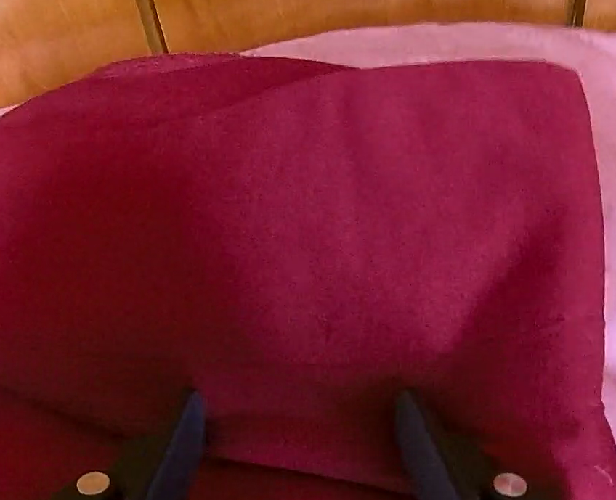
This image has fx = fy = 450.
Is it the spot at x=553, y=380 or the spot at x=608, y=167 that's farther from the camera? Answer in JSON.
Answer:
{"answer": "spot at x=608, y=167"}
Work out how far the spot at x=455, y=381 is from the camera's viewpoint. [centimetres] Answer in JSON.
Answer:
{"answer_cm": 11.6}
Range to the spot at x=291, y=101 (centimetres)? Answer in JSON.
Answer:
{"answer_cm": 17.2}
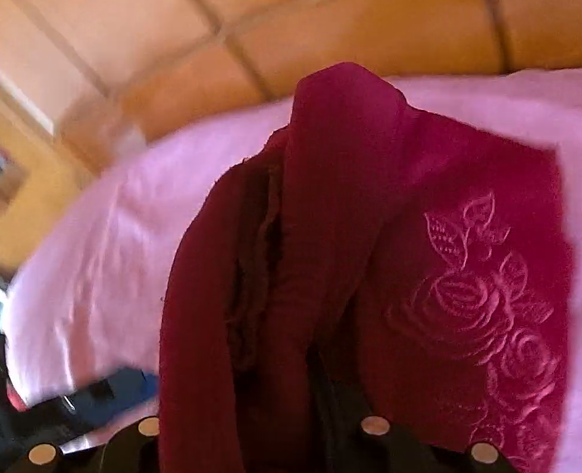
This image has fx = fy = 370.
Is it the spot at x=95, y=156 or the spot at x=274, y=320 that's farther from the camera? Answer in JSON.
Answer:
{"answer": "spot at x=95, y=156"}
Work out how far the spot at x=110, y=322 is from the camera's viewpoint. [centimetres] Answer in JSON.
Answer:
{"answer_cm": 42.7}
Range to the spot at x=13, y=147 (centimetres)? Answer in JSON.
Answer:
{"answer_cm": 199.3}
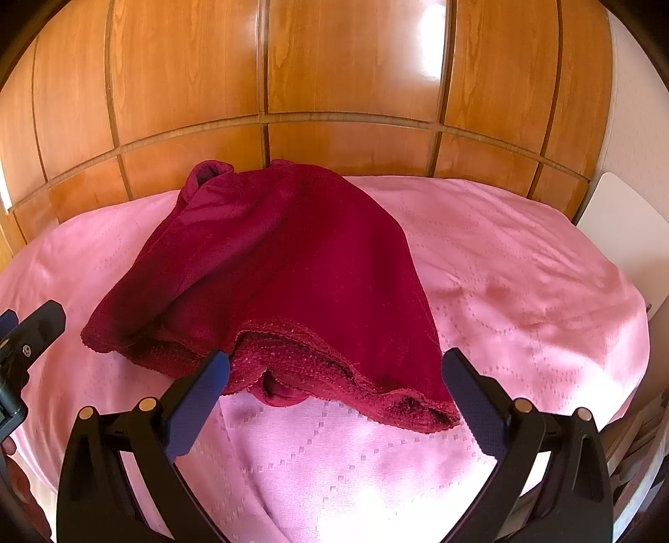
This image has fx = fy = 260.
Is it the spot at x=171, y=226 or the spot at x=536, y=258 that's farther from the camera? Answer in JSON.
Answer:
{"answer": "spot at x=536, y=258"}
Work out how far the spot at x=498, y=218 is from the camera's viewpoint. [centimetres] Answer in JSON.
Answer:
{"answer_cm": 47.1}
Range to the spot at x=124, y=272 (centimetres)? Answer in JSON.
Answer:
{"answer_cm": 30.8}
